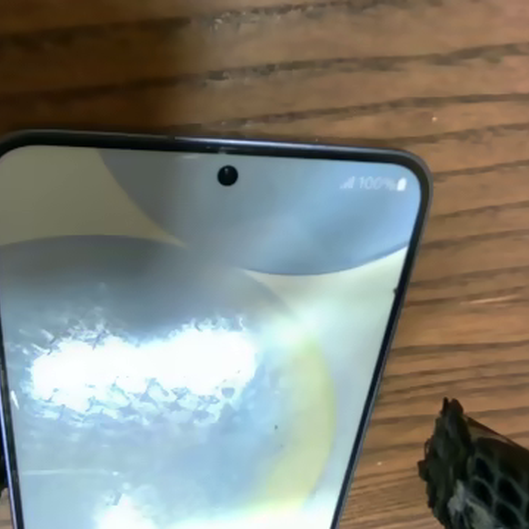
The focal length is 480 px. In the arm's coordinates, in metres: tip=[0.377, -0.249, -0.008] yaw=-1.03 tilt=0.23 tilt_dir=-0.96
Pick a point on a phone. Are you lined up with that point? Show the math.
Phone: pixel (199, 324)
Where the gripper would land: (214, 419)
Gap right in the image ≈ -0.002 m
Gap up in the image ≈ 0.023 m
Image right, in the arm's axes = (cos(yaw), sin(yaw)) = (cos(-1.03), sin(-1.03)) = (0.515, -0.857)
Image up, in the arm's axes = (-sin(yaw), cos(yaw)) = (0.857, 0.515)
Move = gap right × image right + gap up × image up = -0.002 × (0.515, -0.857) + 0.023 × (0.857, 0.515) = (0.019, 0.014) m
Goal = tip + move = (0.377, -0.249) + (0.019, 0.014) = (0.396, -0.235) m
Length of the move = √(0.019² + 0.014²) = 0.024 m
Lined up (within 0.02 m)? 0.024 ≥ 0.02, so no
